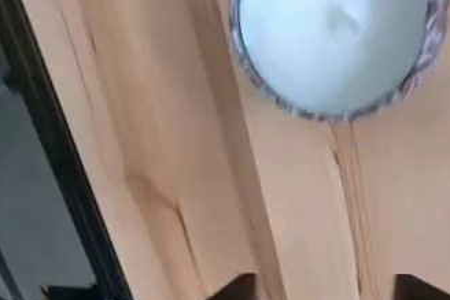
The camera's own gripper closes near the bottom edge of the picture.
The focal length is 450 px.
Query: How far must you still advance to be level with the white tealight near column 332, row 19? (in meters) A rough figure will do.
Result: Roughly 0.04 m.
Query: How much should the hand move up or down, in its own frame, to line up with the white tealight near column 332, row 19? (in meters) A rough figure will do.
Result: It's 0.06 m up.
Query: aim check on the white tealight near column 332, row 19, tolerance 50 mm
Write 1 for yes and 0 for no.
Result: 0
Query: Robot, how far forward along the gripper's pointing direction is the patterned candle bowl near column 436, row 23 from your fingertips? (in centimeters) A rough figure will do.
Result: About 3 cm along the axis.
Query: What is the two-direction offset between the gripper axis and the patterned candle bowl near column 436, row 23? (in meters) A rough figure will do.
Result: It's 0.03 m right and 0.06 m up.
